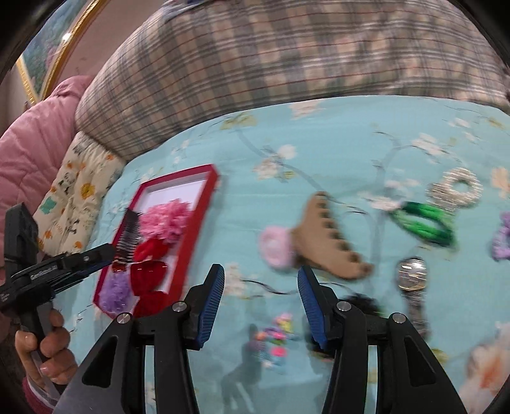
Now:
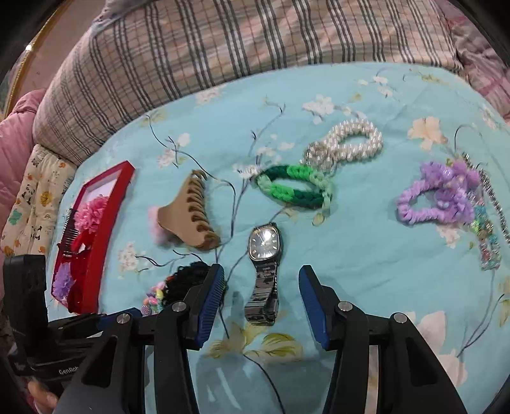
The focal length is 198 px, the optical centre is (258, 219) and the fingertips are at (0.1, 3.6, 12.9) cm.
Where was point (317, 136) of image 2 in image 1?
[436, 177]
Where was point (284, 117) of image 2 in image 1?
[403, 152]
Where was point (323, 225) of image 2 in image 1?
[454, 261]
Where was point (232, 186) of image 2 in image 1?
[366, 215]
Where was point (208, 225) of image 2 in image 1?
[360, 256]
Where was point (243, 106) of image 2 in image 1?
[352, 129]
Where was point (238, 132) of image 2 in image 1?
[356, 158]
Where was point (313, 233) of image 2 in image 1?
[447, 268]
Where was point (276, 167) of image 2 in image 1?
[412, 204]
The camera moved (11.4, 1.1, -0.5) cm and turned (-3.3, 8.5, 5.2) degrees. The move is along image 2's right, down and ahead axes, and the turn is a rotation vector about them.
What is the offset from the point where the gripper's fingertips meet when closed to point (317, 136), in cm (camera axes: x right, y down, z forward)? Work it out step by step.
Same point in image 1: (436, 177)
Lens distortion: too large to triangulate
Depth by eye ≈ 18.7 cm
Right of the camera ≈ 6.1 cm
Down from the camera ≈ -8.7 cm
From the fingertips = (right, down, depth) - fingertips = (6.1, -8.7, 18.7) - (0.1, 3.6, 12.9) = (6.0, -12.3, 5.8) cm
If I closed now, would that point be between the fingertips? no
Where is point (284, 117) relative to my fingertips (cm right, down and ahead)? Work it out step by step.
Same point in image 1: (403, 152)
Lens distortion: too large to triangulate
Depth by eye ≈ 22.2 cm
Right of the camera ≈ 3.3 cm
Down from the camera ≈ -12.6 cm
From the fingertips = (right, down, depth) - fingertips = (3.3, -12.6, 22.2) - (0.1, 3.6, 12.9) = (3.2, -16.2, 9.3) cm
If I closed now, would that point be between the fingertips? no
